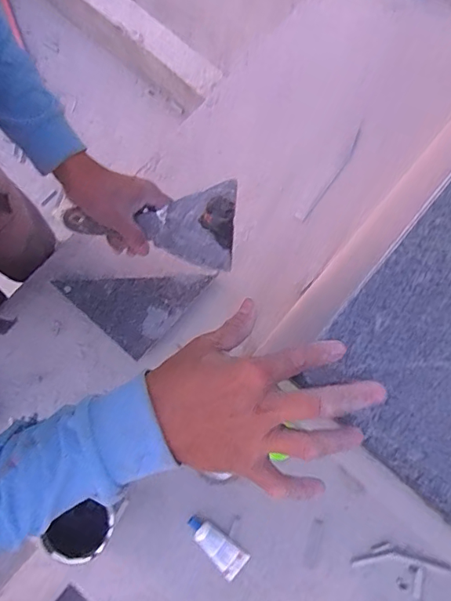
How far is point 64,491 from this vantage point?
0.30 meters

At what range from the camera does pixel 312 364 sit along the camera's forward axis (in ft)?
1.11

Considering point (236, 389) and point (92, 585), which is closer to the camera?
point (236, 389)

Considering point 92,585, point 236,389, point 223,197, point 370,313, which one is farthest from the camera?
point 92,585

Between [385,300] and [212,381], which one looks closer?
[212,381]

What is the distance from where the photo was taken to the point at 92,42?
1522 millimetres

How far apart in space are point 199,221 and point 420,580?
0.69 m

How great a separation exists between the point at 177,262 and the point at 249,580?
541 mm

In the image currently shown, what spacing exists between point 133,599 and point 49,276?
54.5 cm

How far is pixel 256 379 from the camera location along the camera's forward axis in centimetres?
30.2

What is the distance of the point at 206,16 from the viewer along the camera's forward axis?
5.359 ft

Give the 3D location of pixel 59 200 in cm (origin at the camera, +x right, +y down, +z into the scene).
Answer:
(-57.1, -34.3, 148.1)

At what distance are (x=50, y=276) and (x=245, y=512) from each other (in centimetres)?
52.6

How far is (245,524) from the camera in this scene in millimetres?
754

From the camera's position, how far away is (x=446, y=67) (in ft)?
3.70

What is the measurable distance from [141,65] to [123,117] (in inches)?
8.50

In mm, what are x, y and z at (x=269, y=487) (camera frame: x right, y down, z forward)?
(30, 127, 311)

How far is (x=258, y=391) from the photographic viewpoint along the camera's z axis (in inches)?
11.94

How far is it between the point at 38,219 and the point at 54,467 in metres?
0.66

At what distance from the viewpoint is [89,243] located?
82.3 cm

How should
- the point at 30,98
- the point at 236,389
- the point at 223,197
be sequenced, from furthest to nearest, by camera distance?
the point at 223,197 > the point at 30,98 > the point at 236,389

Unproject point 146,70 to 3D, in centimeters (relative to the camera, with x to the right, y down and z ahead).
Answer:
(-27.0, -78.4, 144.7)

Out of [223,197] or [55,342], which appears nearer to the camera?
[223,197]
